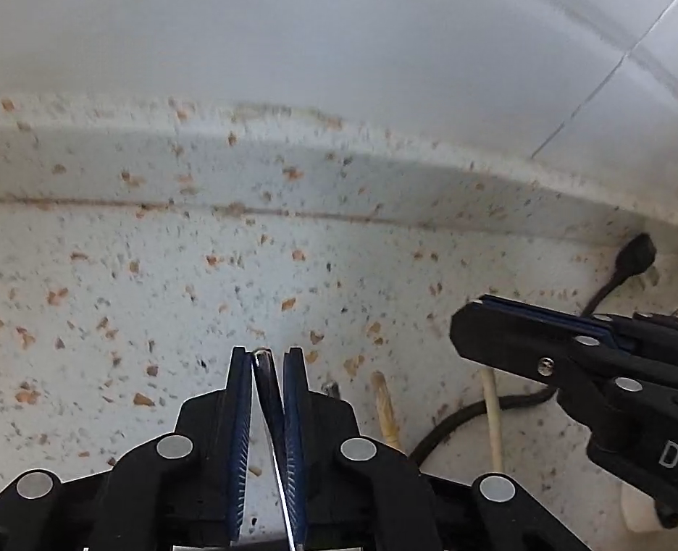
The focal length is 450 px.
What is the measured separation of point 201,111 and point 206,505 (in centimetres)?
12.7

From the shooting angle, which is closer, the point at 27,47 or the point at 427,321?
the point at 27,47

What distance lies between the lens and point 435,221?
8.86 inches

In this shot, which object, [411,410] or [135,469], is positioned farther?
[411,410]

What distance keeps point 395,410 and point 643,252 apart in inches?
9.33

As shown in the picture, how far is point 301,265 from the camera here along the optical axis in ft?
0.619

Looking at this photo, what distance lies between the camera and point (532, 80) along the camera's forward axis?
16.0cm

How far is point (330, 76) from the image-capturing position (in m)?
0.147

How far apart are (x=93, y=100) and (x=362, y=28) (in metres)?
0.095

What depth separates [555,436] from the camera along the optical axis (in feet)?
0.681

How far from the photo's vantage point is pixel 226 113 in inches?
5.83

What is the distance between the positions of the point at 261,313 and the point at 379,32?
112 millimetres

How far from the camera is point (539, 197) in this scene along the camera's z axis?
0.720 feet

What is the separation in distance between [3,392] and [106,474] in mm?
88

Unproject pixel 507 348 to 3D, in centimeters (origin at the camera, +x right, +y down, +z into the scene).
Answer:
(5.1, 2.2, 12.7)

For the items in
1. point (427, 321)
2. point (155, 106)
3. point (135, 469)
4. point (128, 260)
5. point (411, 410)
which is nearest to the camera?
point (135, 469)

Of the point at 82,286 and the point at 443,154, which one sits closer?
the point at 82,286

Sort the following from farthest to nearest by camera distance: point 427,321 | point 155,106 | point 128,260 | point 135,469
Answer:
point 427,321, point 128,260, point 155,106, point 135,469

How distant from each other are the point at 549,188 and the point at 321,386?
153 mm

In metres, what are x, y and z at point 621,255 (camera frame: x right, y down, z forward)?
(0.221, -0.013, 0.297)

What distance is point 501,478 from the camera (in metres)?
0.074

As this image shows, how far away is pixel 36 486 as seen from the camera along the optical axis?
58mm

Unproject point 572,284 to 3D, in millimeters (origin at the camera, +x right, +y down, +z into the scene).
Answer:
(153, 7, 263)
